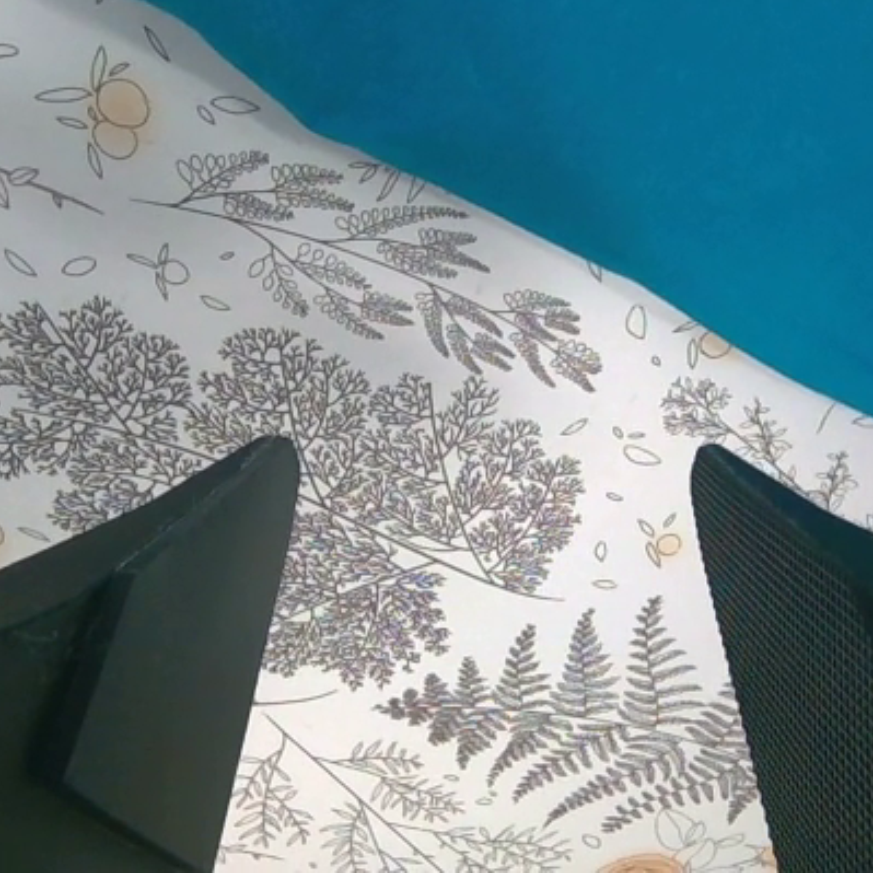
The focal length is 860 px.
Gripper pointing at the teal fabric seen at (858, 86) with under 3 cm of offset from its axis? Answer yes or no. no
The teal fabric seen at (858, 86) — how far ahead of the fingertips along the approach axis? About 7.6 cm, forward only.
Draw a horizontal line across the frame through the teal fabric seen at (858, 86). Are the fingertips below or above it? In the frame, the fingertips are below the teal fabric seen at (858, 86).
